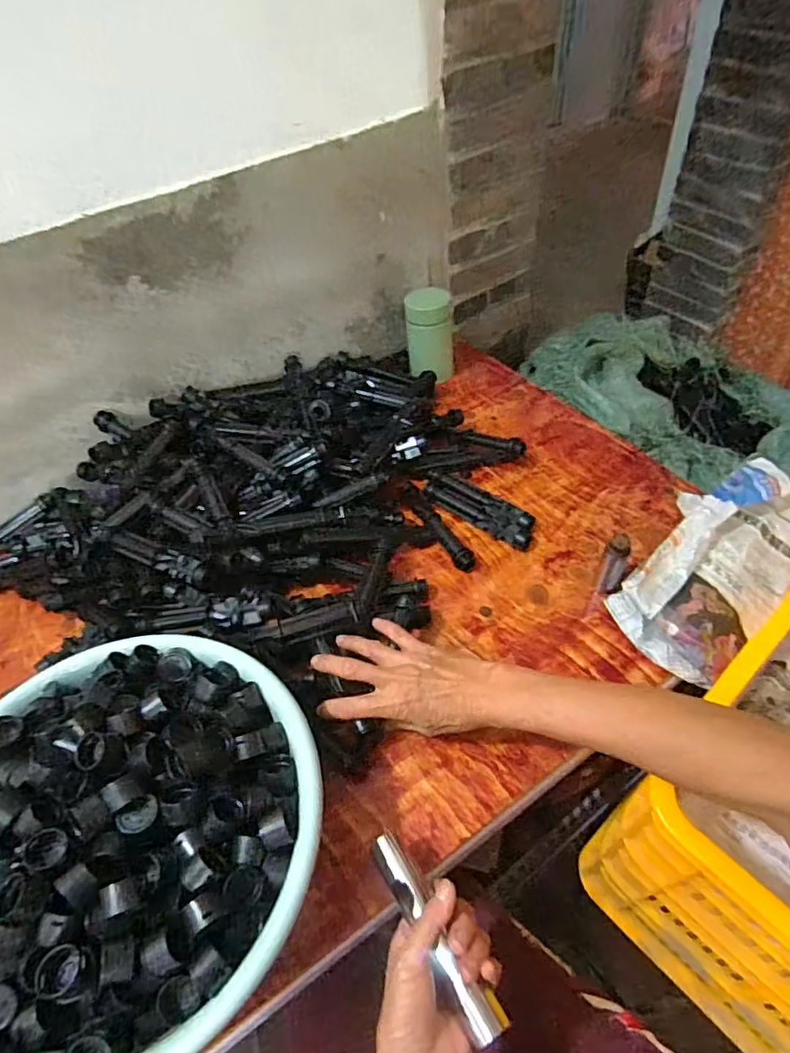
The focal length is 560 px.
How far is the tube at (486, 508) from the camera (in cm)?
66.3
